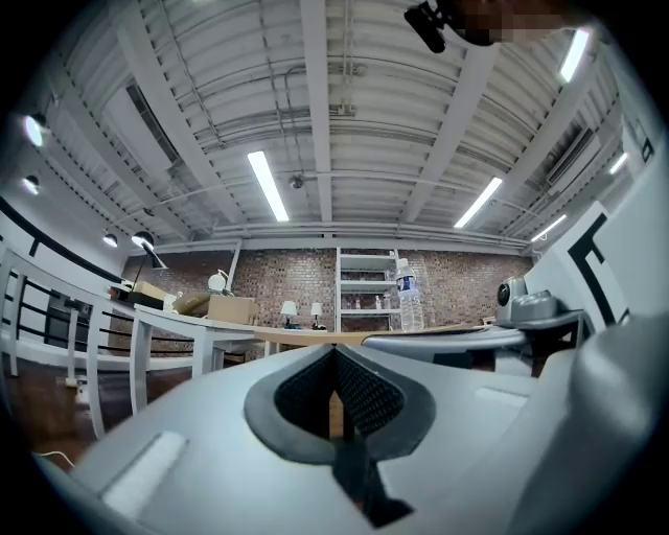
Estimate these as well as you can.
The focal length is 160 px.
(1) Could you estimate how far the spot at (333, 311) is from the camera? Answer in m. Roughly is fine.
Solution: 2.74 m, roughly.
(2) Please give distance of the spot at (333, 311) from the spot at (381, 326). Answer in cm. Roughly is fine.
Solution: It comes to 87 cm.
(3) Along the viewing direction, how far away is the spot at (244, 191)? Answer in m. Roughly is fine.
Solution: I'd say 2.52 m.
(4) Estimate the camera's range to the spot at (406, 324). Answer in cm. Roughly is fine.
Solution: I'd say 42 cm.
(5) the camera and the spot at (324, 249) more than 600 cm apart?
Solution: Nope
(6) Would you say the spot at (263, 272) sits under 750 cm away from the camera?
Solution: Yep
